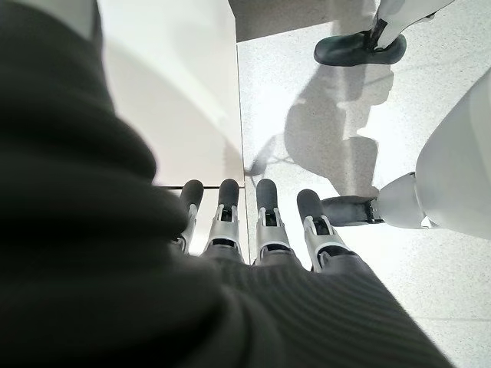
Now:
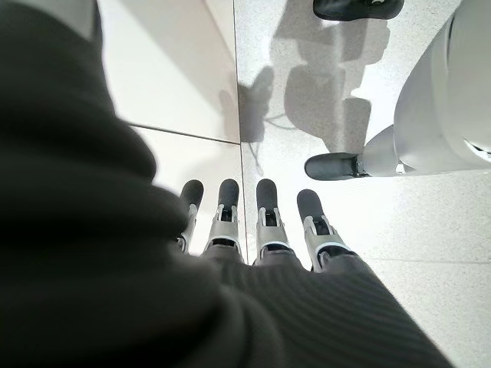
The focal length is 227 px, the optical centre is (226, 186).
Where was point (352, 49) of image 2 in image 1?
[356, 92]
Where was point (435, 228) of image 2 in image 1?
[462, 280]
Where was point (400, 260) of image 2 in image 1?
[426, 318]
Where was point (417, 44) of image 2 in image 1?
[423, 87]
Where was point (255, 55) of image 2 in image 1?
[259, 99]
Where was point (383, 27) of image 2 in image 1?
[386, 72]
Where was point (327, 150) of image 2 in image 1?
[337, 193]
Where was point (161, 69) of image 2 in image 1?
[157, 113]
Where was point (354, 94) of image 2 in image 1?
[361, 136]
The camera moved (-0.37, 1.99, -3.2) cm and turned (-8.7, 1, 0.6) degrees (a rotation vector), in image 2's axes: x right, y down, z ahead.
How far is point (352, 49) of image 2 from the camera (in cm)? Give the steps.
In image 1: (356, 92)
Lens distortion: small
Corrected for the turn = (356, 92) rotated by (8.7, -1, -0.6) degrees = (360, 48)
Shift in x = 360 - 352 = 8 px, too small to triangulate
Depth by eye ≈ 51.0 cm
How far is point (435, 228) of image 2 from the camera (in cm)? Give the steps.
In image 1: (462, 280)
Lens distortion: too large to triangulate
Depth by eye ≈ 50.1 cm
